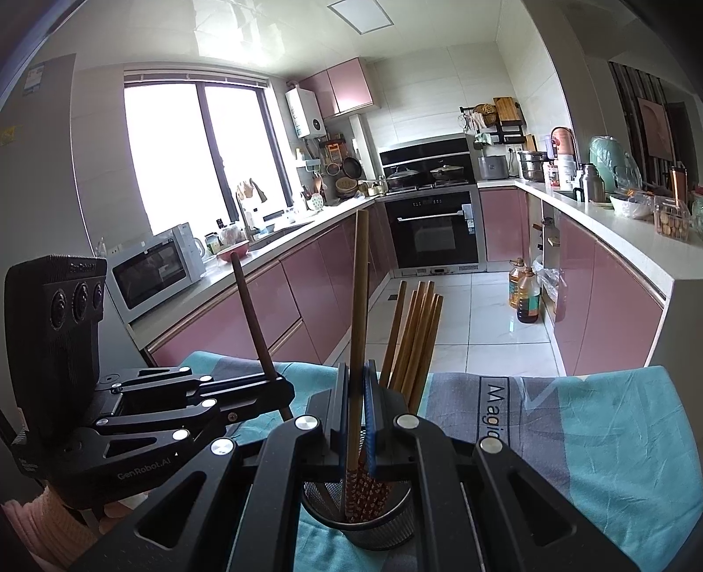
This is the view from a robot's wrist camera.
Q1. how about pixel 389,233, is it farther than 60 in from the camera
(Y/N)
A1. Y

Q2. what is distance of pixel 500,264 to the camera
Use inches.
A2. 78.8 in

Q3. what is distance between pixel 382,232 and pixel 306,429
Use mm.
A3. 2322 mm

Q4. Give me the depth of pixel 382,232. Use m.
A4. 2.283 m

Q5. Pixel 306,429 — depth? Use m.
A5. 0.074 m

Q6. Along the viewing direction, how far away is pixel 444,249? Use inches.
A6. 84.8 in

